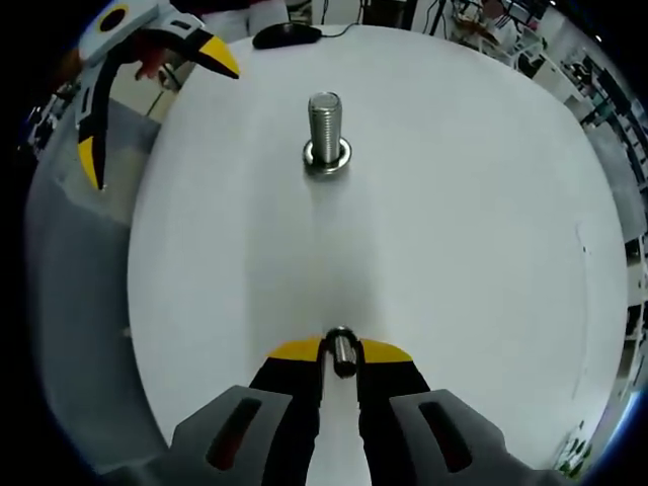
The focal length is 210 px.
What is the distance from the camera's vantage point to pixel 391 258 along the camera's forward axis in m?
0.146

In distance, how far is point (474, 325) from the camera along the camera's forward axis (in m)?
0.133

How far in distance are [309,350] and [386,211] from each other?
111mm

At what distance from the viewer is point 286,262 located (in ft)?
0.480

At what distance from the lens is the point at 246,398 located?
5.3 centimetres

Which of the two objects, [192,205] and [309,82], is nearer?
[192,205]

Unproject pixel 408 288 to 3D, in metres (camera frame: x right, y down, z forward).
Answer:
(0.054, 0.028, 0.141)

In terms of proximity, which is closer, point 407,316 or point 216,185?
point 407,316

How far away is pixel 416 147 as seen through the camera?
168mm

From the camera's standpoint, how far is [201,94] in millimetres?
198

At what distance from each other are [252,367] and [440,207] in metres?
0.188

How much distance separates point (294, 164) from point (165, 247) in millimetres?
137

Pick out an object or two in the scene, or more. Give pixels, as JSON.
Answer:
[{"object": "mouse", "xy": [287, 34]}, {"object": "small bolt", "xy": [341, 350]}]

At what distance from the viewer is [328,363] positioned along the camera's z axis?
0.425 ft

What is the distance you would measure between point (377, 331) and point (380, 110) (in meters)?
0.199

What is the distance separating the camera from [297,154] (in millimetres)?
167

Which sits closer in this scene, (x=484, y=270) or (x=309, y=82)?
(x=484, y=270)

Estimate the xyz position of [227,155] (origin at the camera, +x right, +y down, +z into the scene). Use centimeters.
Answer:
(-9.6, -8.5, 16.9)
